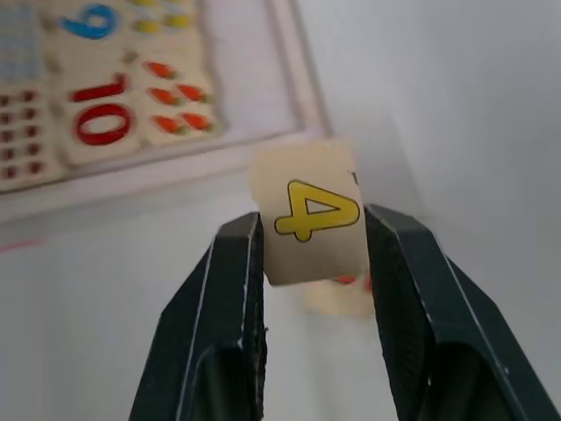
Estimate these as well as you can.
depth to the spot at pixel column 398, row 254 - 76 millimetres
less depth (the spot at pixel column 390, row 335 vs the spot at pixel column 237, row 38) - The spot at pixel column 390, row 335
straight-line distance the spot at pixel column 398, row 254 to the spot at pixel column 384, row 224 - 11 millimetres
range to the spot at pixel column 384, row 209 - 95 millimetres
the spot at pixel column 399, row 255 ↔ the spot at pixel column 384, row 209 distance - 21 millimetres
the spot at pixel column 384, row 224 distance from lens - 86 millimetres
